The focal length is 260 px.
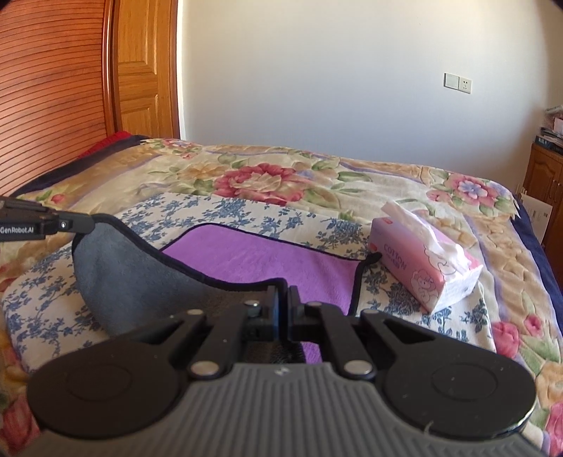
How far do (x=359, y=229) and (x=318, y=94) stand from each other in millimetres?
1316

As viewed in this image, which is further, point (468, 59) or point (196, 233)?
point (468, 59)

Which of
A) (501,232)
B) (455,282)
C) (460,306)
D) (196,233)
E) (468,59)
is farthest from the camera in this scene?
(468,59)

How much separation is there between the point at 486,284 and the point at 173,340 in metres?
0.46

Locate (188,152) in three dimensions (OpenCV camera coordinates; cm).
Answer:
(-37.1, -30.7, 94.5)

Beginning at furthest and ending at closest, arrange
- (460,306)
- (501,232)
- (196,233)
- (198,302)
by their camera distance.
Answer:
(501,232)
(196,233)
(460,306)
(198,302)

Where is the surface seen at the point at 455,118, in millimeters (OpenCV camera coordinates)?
(1012, -655, 1183)

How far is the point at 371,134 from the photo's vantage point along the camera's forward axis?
1450 mm

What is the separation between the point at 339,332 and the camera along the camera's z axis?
73 mm

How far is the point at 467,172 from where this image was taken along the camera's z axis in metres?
1.29

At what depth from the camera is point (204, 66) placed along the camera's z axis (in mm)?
1602

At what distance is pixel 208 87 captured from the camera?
5.516 ft

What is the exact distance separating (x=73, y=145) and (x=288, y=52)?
1327 mm

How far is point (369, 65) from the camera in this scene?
4.073ft

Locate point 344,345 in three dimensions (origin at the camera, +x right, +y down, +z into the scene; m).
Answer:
(0.017, 0.032, 0.065)

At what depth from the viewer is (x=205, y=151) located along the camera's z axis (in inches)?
37.05

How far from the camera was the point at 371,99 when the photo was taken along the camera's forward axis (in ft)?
4.40

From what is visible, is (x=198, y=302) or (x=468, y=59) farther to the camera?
(x=468, y=59)

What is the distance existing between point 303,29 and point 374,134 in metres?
0.81

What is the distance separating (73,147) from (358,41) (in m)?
1.54

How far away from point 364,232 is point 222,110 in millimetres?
1680

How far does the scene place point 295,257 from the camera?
1.213 ft

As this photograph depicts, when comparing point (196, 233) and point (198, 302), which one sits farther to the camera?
point (196, 233)
